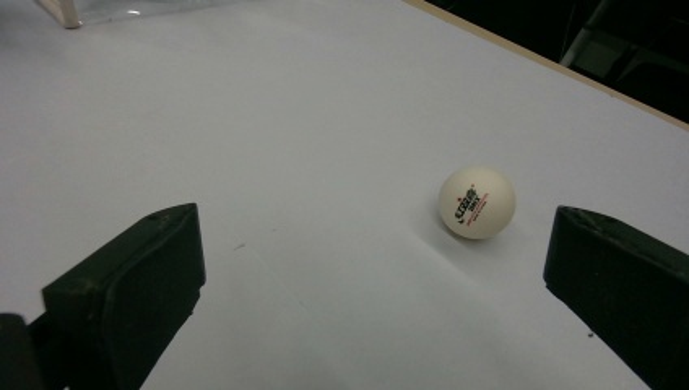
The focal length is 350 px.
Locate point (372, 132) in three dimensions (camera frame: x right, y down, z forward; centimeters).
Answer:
(2.1, -4.4, 25.3)

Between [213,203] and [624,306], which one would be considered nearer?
[624,306]

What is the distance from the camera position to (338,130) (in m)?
0.248

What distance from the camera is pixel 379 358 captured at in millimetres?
146

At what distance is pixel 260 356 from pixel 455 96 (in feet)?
0.853

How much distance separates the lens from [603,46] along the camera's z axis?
51.23 inches

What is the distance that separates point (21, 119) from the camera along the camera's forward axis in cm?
20.8

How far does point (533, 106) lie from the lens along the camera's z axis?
0.315 m

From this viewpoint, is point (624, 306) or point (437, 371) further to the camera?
point (437, 371)

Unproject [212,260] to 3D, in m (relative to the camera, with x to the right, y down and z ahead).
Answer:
(-0.062, 0.031, 0.165)

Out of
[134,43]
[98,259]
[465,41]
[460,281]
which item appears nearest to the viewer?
[98,259]

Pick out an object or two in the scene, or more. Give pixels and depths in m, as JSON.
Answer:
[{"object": "ball", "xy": [476, 202], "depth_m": 0.174}]

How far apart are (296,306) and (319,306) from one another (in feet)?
0.033

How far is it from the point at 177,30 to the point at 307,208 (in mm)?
232

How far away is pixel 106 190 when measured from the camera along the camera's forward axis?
0.597 ft

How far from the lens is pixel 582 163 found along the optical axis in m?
0.267

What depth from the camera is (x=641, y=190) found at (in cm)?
25.3

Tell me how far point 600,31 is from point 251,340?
164.8cm
